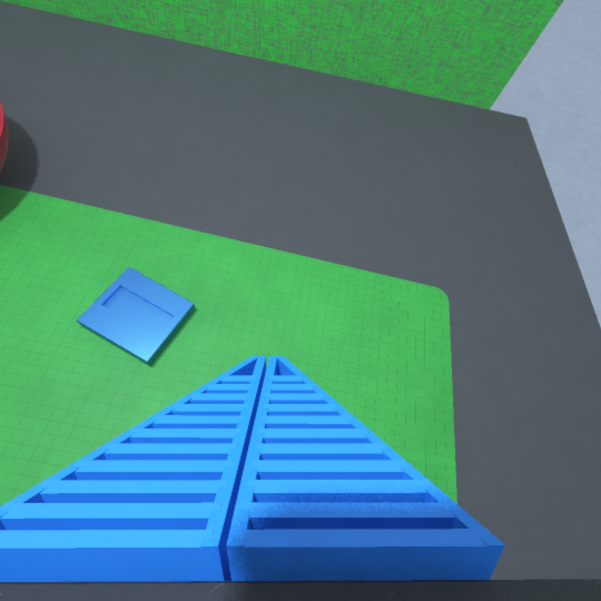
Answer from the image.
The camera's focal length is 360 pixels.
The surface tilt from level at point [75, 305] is 0 deg.
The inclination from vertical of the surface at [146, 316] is 90 deg.
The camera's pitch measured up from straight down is 29 deg.
